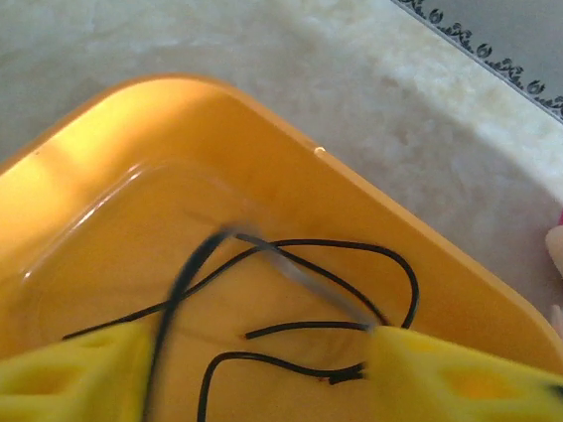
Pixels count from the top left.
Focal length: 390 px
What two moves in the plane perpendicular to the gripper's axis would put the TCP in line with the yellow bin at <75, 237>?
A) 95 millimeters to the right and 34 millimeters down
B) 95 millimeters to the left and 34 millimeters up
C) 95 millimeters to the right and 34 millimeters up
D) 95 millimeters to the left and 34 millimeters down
D)

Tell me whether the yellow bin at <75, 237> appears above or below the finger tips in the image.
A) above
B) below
A)

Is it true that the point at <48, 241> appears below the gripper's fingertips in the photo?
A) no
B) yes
A)

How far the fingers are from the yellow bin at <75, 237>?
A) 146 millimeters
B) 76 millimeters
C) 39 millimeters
A)

